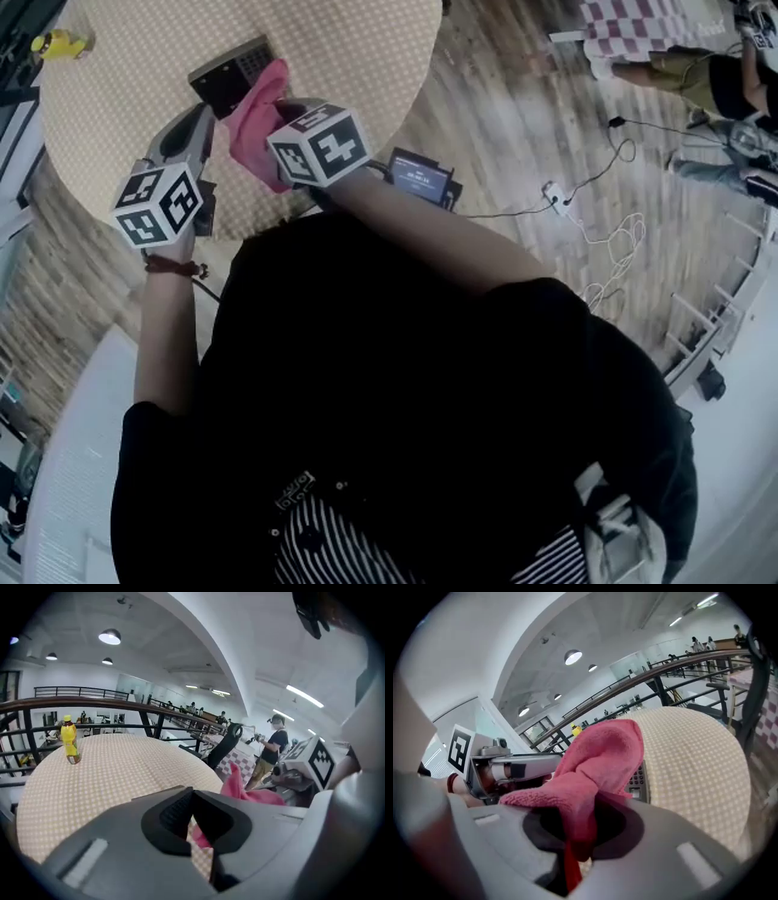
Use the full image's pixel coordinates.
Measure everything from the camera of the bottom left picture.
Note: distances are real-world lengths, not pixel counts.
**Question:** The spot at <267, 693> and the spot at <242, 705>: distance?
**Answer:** It's about 210.4 centimeters.

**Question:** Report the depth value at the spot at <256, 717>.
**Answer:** Roughly 563.8 centimeters.

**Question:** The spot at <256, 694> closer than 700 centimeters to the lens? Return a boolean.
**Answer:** True

